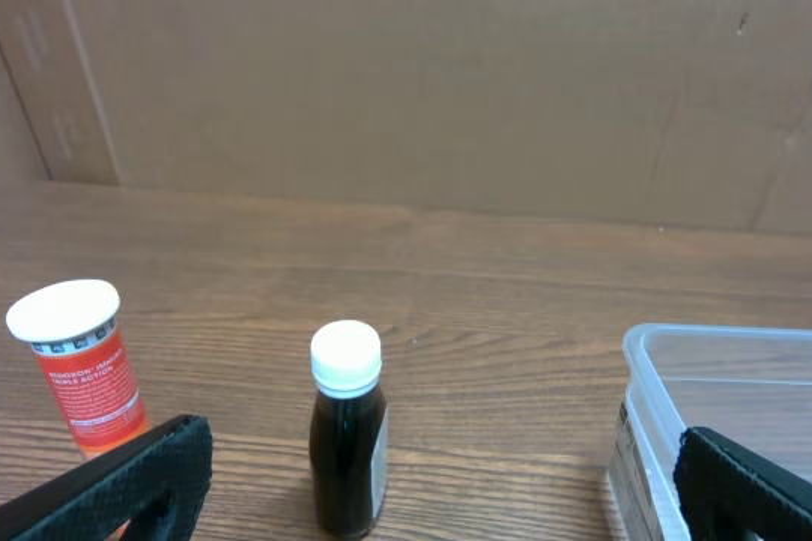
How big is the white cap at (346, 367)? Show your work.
Real size ≈ 3.3 cm
Edges: (346, 320), (346, 397)
Size in the image = 397 − 320 = 77 px
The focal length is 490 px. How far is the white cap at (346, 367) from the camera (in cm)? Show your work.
Depth = focal length × real size / size in the image = 490 × 3.3 / 77 = 21.0 cm
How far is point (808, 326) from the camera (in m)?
0.438
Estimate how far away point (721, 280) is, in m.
0.502
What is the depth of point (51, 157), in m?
0.596
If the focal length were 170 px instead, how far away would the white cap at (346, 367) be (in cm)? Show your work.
Depth = focal length × real size / size in the image = 170 × 3.3 / 77 = 7.3 cm
